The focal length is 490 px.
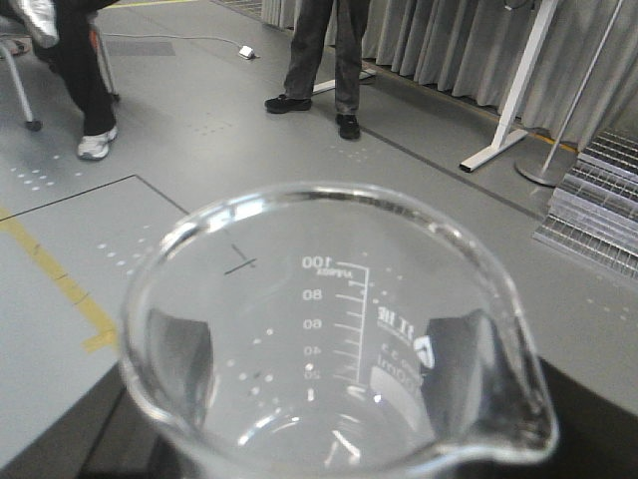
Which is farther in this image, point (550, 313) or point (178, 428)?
point (550, 313)

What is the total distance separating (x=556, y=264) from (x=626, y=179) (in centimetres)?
56.6

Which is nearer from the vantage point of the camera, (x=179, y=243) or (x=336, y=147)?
(x=179, y=243)

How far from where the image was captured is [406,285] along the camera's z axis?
115 millimetres

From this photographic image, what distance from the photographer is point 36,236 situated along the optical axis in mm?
1606

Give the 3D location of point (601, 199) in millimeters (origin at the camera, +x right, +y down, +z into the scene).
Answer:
(1152, -93, 2020)

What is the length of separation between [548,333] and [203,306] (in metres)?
1.648

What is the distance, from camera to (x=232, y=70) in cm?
302.8

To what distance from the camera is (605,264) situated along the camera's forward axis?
6.146 ft

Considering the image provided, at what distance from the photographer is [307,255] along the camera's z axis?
0.401ft

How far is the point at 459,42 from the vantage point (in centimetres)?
291.7

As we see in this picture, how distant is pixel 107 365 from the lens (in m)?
1.253

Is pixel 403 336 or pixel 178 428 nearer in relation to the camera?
pixel 178 428

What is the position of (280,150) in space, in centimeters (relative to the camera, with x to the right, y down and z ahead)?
(-17.5, -33.4, 228.1)

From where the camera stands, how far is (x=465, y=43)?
290.4 centimetres

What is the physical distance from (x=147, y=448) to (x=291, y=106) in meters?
2.633

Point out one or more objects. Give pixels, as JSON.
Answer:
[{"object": "small clear glass beaker", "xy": [330, 330]}]

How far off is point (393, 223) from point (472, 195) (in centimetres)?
216.5
